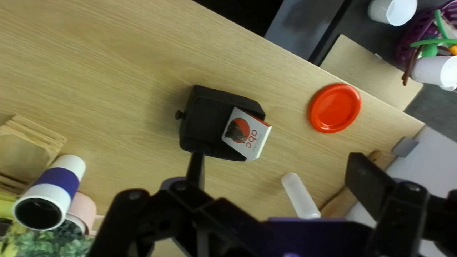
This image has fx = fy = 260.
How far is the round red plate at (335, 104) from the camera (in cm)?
62.7
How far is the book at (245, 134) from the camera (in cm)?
62.7
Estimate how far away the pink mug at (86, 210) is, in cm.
66.3
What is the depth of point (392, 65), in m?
0.801
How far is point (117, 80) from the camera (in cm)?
56.9
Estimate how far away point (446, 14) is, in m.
0.717
